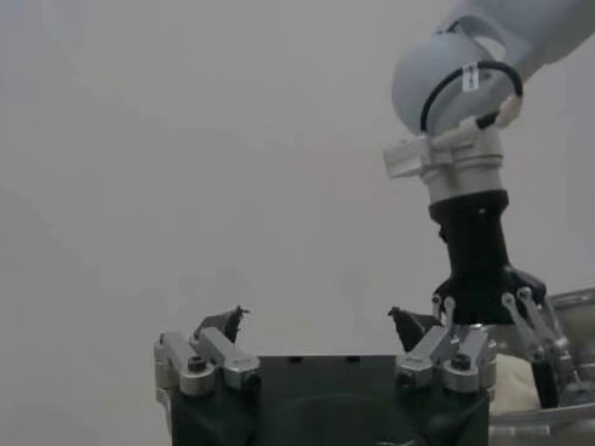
Compute the depth of the point at (324, 38) in camera coordinates.
Answer:
Around 71.6 cm.
What's the distance to the point at (101, 392) from the camera position?
Answer:
Around 62.4 cm.
Let me know the depth of the point at (182, 203).
Answer:
Around 65.8 cm.
